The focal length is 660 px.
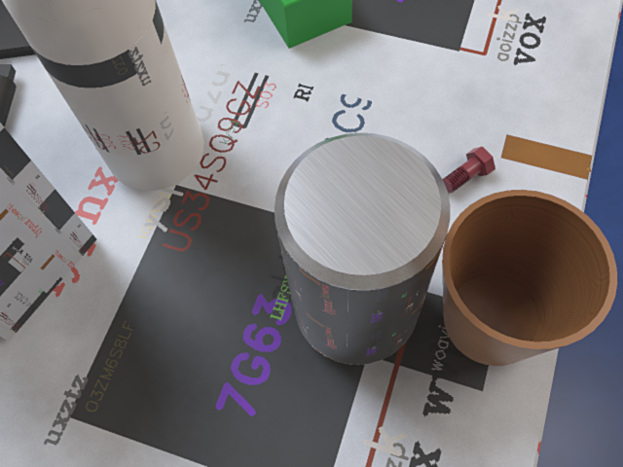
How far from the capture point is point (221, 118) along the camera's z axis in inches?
16.16

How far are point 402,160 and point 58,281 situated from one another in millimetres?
216

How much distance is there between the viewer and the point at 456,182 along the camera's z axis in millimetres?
372

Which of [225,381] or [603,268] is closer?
[603,268]

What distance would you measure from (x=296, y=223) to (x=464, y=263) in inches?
4.85

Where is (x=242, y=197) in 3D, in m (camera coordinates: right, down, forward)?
(-0.040, -0.021, 0.387)

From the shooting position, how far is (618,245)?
1182mm

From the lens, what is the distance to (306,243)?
0.239 m

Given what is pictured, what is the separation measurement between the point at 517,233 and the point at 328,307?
4.43 inches

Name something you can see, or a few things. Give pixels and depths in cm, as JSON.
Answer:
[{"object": "cup", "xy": [524, 276], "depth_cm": 34.5}, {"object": "bolt", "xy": [470, 168], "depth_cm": 37.4}, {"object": "can", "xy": [360, 242], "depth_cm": 23.9}]

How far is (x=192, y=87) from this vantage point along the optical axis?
421 millimetres

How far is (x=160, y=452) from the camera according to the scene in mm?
329

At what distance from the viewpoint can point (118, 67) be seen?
29.4 cm

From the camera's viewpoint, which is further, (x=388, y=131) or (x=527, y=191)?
(x=388, y=131)

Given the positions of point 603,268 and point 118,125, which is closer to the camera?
point 603,268

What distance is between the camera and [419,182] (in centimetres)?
24.8

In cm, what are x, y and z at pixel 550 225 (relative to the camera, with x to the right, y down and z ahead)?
(11.0, -0.4, 30.6)

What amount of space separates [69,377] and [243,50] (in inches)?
8.98
